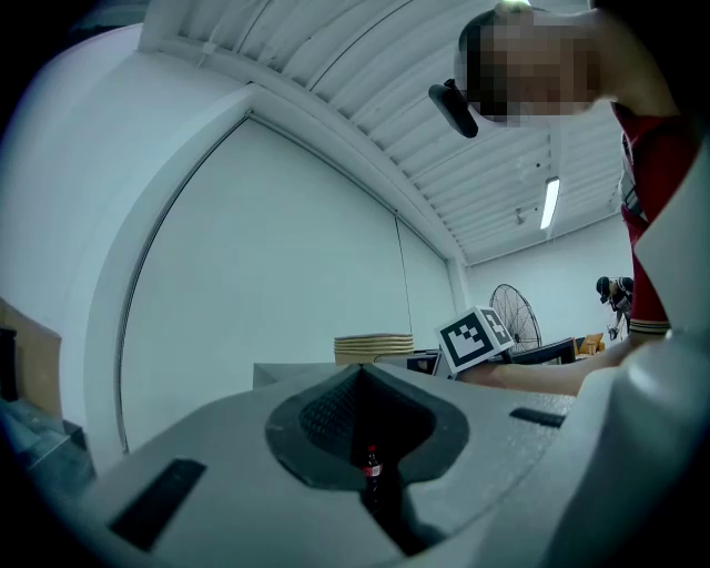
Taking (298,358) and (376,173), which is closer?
(298,358)

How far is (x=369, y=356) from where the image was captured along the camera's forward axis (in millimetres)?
291

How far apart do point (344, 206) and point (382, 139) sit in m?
0.943

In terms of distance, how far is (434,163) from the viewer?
1.657 m

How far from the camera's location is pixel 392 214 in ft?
6.342

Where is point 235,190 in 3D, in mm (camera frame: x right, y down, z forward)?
(-643, -479, 715)

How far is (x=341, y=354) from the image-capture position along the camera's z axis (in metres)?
0.338

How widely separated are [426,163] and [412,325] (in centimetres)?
185.2

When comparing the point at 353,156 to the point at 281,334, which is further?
the point at 353,156

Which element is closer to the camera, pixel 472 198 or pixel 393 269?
pixel 393 269

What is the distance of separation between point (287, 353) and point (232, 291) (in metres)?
0.374

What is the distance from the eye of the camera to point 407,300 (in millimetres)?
1624

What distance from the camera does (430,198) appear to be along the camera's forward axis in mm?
2173

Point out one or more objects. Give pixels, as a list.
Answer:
- fan [516, 323]

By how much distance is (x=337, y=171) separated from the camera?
1.404 meters

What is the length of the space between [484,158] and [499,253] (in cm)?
249.0

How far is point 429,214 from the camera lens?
2263 mm

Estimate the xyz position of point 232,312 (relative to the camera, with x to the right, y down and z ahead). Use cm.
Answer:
(-51.8, 13.3, 60.0)
